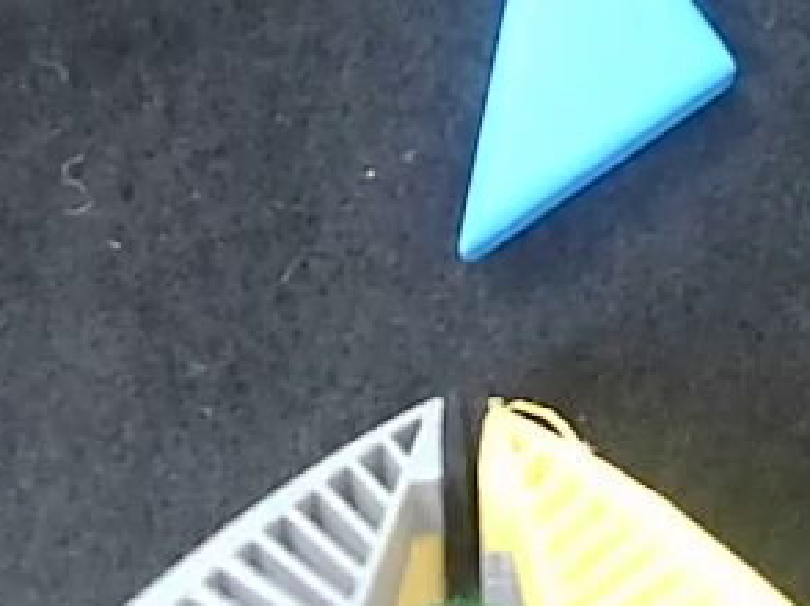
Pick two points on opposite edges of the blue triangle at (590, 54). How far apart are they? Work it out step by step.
Real span ≈ 2.4 cm
Endpoints: (498, 36), (730, 82)
Span in pixels = √((730 − 498)² + (82 − 36)²) = 237 px
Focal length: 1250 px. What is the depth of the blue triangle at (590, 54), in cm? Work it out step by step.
Depth = focal length × real span ÷ span in pixels = 1250 × 2.4 ÷ 237 = 12.7 cm
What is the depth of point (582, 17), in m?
0.127
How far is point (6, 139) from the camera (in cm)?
14.0
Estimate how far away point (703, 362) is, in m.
0.131
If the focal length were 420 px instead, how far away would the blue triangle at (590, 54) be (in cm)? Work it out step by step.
Depth = focal length × real span ÷ span in pixels = 420 × 2.4 ÷ 237 = 4.3 cm
